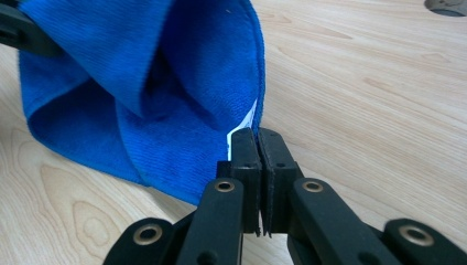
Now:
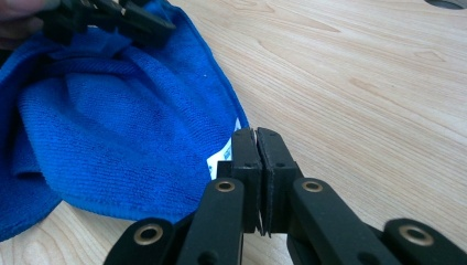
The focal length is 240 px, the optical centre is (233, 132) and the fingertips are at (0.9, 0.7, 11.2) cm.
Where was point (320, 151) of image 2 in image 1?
[341, 140]
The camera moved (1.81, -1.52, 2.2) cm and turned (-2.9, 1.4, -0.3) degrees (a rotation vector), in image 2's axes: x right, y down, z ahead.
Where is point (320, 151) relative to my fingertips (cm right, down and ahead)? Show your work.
Match in image 1: (341, 140)
Lens distortion: small
With the camera's turn undone = (341, 140) rotated by (2.9, -1.4, 0.3) degrees = (334, 128)
Shift in y = 128 − 151 = -23 px
Pixels from centre = 128 − 132 = -4 px
Depth = (focal length × move down − pixels from centre × move ahead) ÷ shift = (240 × (-1.52) − (-4) × 2.2) ÷ (-23) = (-364.8 − (-8.8)) ÷ (-23) = -356 ÷ (-23) = 15.5 cm
Right of the camera = (x − centre x) × depth ÷ focal length = (320 − 233) × 15.5 ÷ 240 = 5.6 cm
Down from the camera = (y − centre y) × depth ÷ focal length = (151 − 132) × 15.5 ÷ 240 = 1.2 cm
Offset = (right, down, depth) − fingertips = (5.6, 1.2, 15.5) − (0.9, 0.7, 11.2) = (4.7, 0.5, 4.3) cm
Between the fingers? no
